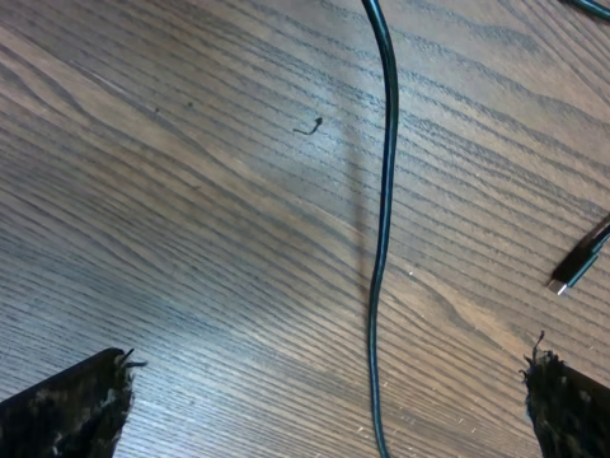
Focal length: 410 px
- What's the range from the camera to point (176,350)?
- Point (176,350) sits about 0.199 metres away.
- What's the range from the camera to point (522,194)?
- Point (522,194) sits about 0.203 metres away.
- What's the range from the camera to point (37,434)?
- Point (37,434) sits about 0.070 metres away.
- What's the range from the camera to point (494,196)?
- Point (494,196) sits about 0.202 metres away.
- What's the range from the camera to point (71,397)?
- Point (71,397) sits about 0.078 metres away.
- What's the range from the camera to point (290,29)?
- Point (290,29) sits about 0.169 metres away.
